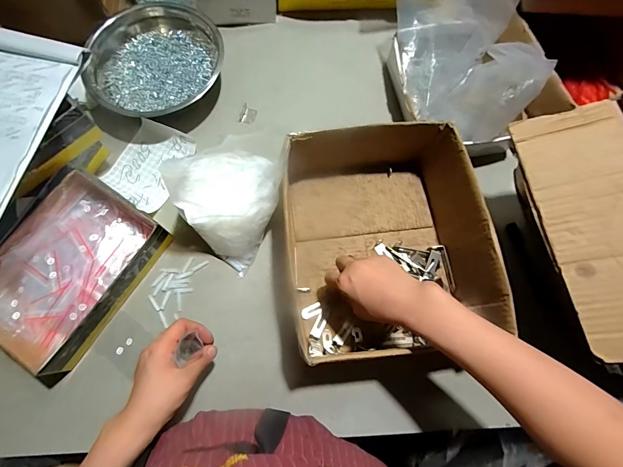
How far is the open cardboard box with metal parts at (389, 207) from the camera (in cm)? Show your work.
Edges: (378, 124), (409, 353)
Real span ~ 34.1 cm
Span in pixels = sqrt((409 - 378)**2 + (353 - 124)**2) = 231 px
Focal length ~ 330 px
Depth = focal length * real span / span in pixels = 330 * 34.1 / 231 = 48.7 cm
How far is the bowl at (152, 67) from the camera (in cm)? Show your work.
Edges: (83, 65), (222, 65)
Real span ~ 25.4 cm
Span in pixels = 222 - 83 = 139 px
Depth = focal length * real span / span in pixels = 330 * 25.4 / 139 = 60.3 cm
